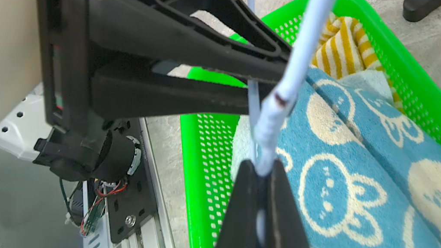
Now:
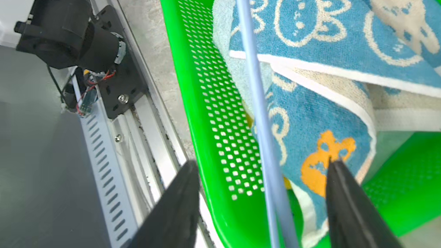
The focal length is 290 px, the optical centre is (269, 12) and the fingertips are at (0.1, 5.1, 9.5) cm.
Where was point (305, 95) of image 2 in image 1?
out of view
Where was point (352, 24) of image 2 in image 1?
[389, 226]
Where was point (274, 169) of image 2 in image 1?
out of view
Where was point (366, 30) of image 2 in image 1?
[406, 238]
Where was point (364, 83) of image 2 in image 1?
out of view
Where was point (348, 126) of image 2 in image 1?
out of view
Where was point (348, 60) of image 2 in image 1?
out of view
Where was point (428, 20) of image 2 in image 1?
out of view
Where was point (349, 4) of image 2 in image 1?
[385, 195]
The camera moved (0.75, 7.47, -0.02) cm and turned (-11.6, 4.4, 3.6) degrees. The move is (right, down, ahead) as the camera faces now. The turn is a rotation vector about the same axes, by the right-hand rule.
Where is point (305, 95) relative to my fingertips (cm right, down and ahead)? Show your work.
In image 1: out of view, so can't triangulate
Estimated depth ~ 22.1 cm
Right of the camera ~ 2.7 cm
Down from the camera ~ 5.9 cm
Offset = (right, down, depth) - fingertips = (2.7, 5.9, 22.1) - (0.1, 5.1, 9.5) = (2.6, 0.8, 12.6) cm
Between the fingers? no
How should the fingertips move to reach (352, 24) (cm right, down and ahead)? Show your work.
In image 1: (389, 226)
Lens distortion: small, but non-square pixels can throw off triangulation
Estimated depth ~ 21.4 cm
Right of the camera = (x - centre x) * depth / focal length = (352 - 269) * 21.4 / 290 = 6.1 cm
Down from the camera = (y - centre y) * depth / focal length = (24 - 12) * 21.4 / 290 = 0.9 cm
Offset = (right, down, depth) - fingertips = (6.1, 0.9, 21.4) - (0.1, 5.1, 9.5) = (6.0, -4.2, 11.9) cm
Between the fingers? no
